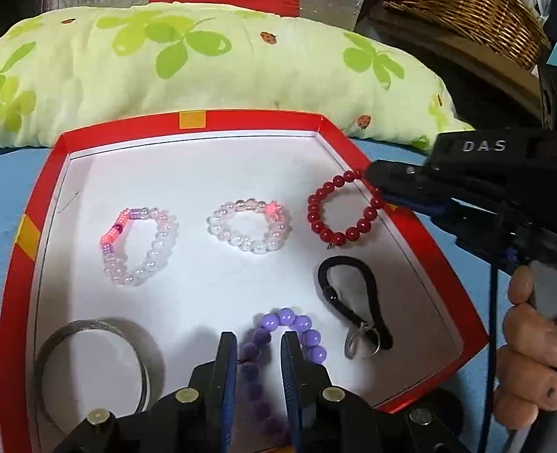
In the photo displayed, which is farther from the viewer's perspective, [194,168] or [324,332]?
[194,168]

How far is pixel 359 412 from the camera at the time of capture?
6.2 centimetres

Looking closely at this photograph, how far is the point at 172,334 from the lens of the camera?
129 millimetres

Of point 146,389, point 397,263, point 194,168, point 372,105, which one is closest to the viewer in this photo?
point 146,389

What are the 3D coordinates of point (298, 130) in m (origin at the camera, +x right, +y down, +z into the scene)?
(0.022, -0.103, 0.296)

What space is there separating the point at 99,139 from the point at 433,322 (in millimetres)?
309

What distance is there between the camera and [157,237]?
16.9cm

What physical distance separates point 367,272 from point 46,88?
0.320 metres

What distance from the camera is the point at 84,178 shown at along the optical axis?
196mm

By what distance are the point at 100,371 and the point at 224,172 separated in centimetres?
17.0

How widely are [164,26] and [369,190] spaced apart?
258 millimetres

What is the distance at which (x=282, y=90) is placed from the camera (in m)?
0.280

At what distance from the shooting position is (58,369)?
9.8cm

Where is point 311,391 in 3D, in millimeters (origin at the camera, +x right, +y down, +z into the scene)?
(10, 46, 72)

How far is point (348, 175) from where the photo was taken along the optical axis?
240 millimetres

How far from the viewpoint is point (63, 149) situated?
7.74 inches

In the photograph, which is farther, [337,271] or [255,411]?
[337,271]
